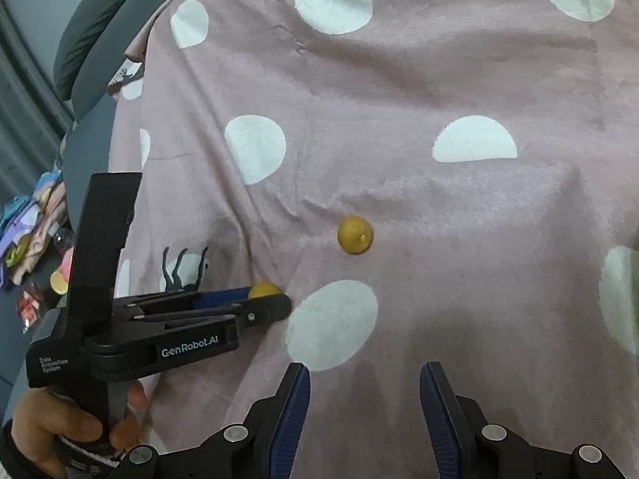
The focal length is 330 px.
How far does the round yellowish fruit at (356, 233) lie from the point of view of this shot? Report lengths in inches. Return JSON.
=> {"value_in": 9}
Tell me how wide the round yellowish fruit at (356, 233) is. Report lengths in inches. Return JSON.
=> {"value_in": 1}
